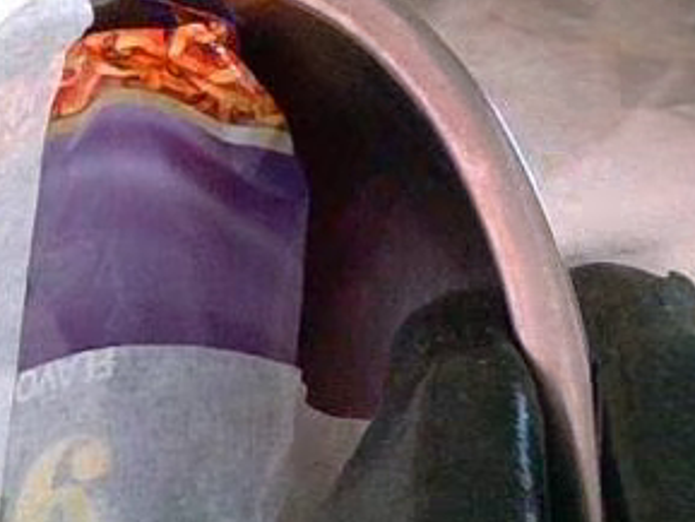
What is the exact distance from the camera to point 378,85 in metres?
0.11

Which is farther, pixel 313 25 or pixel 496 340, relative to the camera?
pixel 313 25

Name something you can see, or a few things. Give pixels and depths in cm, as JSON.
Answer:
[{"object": "purple-and-orange snack packet", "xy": [61, 511], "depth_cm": 9.6}]

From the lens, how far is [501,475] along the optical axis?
63 mm

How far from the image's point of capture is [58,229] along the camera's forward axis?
0.11 metres

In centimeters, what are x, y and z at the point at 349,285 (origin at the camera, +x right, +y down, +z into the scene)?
(0.1, 0.3, 12.9)

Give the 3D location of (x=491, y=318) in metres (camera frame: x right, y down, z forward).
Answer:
(0.012, 0.005, 0.083)

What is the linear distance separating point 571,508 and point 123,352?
51 mm

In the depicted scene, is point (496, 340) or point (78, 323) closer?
point (496, 340)

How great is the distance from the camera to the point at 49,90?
124 millimetres

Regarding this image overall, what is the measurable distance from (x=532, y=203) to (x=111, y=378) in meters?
0.04

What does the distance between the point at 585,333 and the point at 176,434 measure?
0.04 metres

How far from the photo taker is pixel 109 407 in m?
0.10

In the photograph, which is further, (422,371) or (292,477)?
(292,477)

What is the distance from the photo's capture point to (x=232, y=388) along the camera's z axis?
10.3 cm

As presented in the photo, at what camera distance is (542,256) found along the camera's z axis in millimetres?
81

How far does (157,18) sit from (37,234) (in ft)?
0.10

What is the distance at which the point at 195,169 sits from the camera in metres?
0.11
